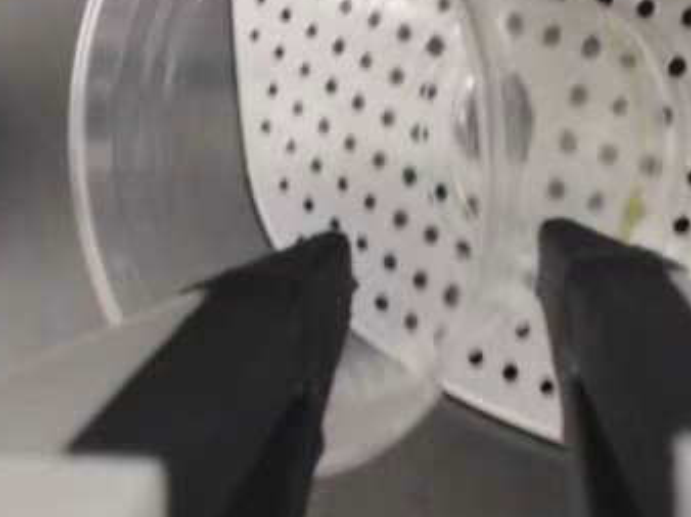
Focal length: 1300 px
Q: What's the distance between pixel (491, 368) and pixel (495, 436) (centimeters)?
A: approx. 3.6 cm
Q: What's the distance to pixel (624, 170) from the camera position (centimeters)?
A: approx. 22.4 cm
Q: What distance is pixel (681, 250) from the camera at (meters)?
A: approx. 0.219 m
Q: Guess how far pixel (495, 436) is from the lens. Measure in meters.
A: approx. 0.286 m
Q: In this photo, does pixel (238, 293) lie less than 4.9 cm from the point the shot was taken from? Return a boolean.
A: false
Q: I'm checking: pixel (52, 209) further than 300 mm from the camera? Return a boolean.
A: true
